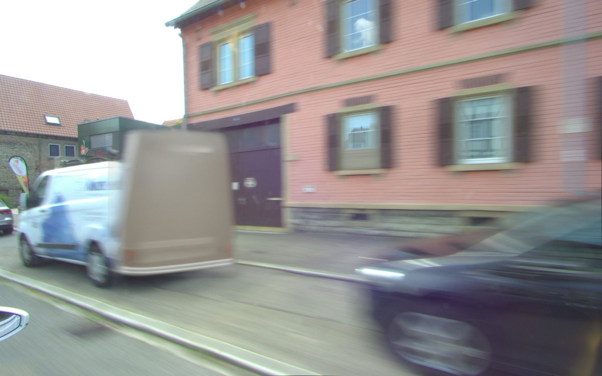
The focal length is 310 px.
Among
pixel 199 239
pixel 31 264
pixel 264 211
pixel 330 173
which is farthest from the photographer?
pixel 264 211

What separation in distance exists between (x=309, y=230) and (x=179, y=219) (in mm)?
4675

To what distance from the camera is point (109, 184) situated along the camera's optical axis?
4.77 metres

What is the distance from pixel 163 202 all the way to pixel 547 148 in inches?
296

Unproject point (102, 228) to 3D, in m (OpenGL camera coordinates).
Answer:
(-3.08, -0.52, -4.77)

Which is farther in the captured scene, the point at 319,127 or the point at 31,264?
the point at 319,127

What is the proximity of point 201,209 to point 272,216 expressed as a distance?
4.67 metres

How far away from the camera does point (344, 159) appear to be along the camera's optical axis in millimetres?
8622

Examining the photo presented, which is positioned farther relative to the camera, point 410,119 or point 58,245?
point 410,119

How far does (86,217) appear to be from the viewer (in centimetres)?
502

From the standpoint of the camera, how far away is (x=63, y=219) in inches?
212

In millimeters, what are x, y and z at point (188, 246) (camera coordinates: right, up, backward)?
(-1934, -865, -5290)

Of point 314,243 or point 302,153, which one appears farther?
point 302,153

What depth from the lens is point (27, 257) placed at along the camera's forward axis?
21.2 ft

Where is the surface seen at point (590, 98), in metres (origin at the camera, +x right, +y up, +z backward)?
(5.66, 1.80, -6.02)

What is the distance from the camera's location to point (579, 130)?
5545mm

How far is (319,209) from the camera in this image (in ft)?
29.5

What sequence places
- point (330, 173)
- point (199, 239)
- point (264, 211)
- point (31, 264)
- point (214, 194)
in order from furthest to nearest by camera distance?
point (264, 211)
point (330, 173)
point (31, 264)
point (214, 194)
point (199, 239)

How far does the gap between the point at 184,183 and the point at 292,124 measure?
4.97m

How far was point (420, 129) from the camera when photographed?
7.58 metres

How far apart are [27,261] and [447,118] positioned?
968 cm

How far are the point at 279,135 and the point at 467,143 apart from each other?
5.38 metres

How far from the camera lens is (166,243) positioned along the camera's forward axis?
4.91m
